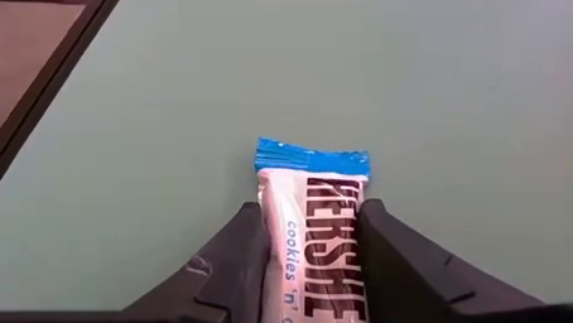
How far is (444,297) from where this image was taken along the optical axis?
0.206 feet

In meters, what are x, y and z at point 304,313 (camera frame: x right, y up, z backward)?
(0.004, -0.034, -0.093)

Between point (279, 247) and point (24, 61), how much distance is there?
138.4cm

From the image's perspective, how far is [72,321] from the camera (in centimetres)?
3.4

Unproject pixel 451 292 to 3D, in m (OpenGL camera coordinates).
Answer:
(0.026, -0.020, -0.064)

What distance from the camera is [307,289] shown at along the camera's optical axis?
95 mm

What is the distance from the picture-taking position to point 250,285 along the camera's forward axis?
75mm

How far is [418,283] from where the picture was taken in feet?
0.23

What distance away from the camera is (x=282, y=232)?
0.10m

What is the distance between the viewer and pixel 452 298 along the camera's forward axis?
6.2 centimetres

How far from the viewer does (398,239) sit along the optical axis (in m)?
0.08

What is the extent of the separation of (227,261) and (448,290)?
3.7 cm

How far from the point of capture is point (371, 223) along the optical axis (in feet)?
0.30

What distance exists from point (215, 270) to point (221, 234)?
0.02 m

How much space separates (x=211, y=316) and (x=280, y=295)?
41 millimetres

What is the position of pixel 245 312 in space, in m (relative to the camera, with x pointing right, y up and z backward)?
(-0.007, -0.025, -0.069)
